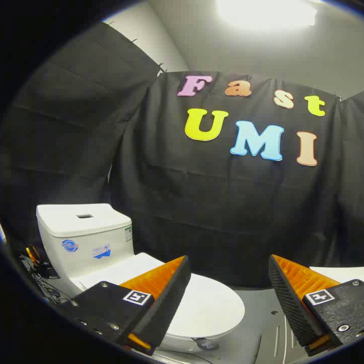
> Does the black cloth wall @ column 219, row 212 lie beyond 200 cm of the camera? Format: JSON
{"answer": false}
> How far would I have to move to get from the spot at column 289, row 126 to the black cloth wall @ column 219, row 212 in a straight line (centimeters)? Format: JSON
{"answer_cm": 86.7}
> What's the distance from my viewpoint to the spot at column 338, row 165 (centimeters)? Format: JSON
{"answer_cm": 74.0}
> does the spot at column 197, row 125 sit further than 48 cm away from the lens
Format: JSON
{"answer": true}
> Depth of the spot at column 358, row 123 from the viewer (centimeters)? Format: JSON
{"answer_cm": 61.5}
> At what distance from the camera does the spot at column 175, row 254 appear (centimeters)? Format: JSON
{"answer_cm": 100.6}
